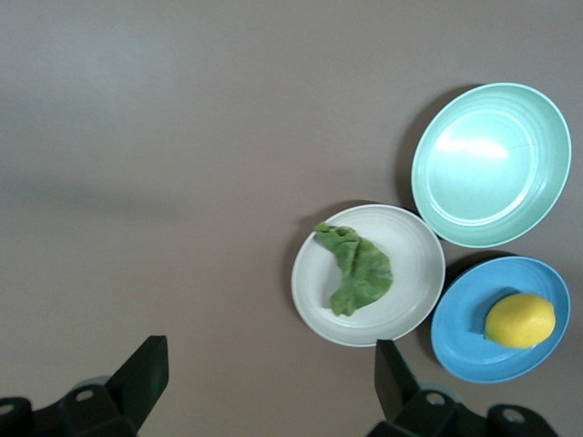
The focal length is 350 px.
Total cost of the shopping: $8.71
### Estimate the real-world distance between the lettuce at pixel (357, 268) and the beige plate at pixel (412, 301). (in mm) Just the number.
94

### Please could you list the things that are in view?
There is a mint green dish, a white plate, a blue plate, a green leaf, a lemon and two black gripper fingers.

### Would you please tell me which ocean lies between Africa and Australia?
The Indian Ocean lies between Africa and Australia.

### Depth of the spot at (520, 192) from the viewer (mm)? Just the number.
451

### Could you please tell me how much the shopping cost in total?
$8.71

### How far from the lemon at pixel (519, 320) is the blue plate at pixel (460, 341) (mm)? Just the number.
87

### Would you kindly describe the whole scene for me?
Three round dishes sit close together on a plain greyish surface, towards the right side of the view. The mint green one is empty, the white one holds a green leaf, and the blue one holds a lemon. Two black gripper fingers reach in from the bottom edge.

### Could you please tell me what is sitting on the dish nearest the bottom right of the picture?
A yellow lemon

